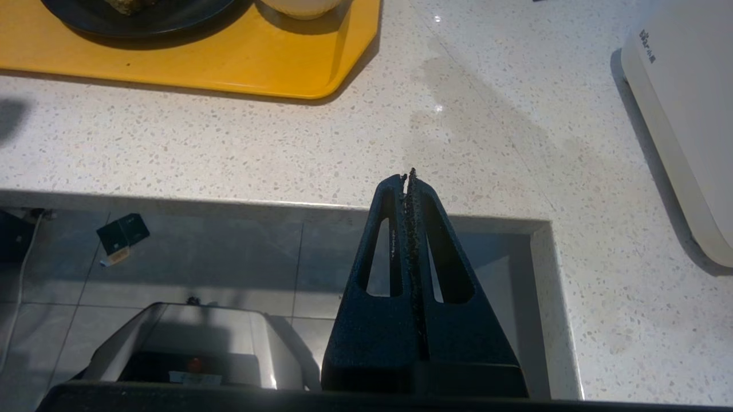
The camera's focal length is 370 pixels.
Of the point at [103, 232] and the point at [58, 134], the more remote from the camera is the point at [103, 232].
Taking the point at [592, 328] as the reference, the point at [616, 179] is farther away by 5.1 cm.
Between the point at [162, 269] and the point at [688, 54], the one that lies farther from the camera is the point at [162, 269].
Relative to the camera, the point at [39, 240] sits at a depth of 112.6 cm.
